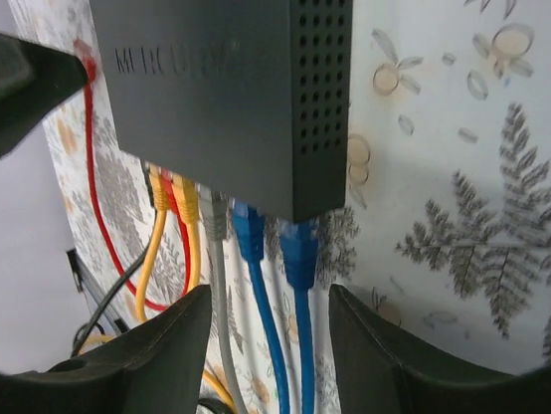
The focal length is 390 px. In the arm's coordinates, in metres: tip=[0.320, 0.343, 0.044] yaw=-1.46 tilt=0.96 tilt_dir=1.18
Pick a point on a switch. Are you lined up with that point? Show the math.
Switch: pixel (224, 90)
Going straight down, the gripper lands at: (292, 283)
Error right in the image ≈ -0.024 m
Error up in the image ≈ 0.070 m
Image right, in the arm's axes = (cos(yaw), sin(yaw)) = (cos(-1.46), sin(-1.46)) = (0.111, -0.994)
Image up, in the arm's axes = (-sin(yaw), cos(yaw)) = (0.994, 0.111)
Move = error right × image right + error up × image up = -0.024 × (0.111, -0.994) + 0.070 × (0.994, 0.111) = (0.067, 0.032) m
Goal = tip + move = (0.320, 0.343) + (0.067, 0.032) = (0.387, 0.375) m
Distance to move = √(0.067² + 0.032²) = 0.074 m
Lined up (within 0.02 m)? 0.074 ≥ 0.02, so no
